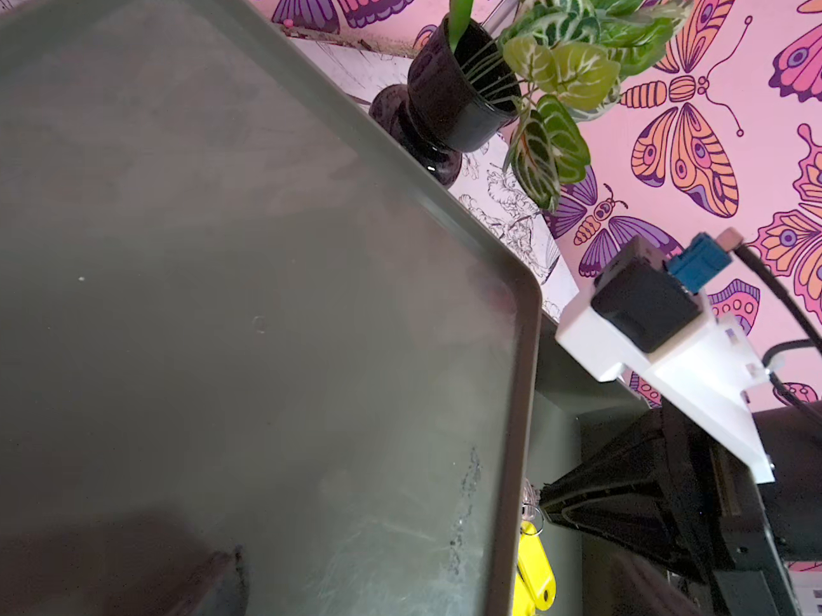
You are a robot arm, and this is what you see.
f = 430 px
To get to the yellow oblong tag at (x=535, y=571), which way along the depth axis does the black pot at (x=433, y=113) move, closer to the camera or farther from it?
Closer
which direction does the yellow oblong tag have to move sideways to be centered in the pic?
Left
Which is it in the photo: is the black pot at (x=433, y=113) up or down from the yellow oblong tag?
Up
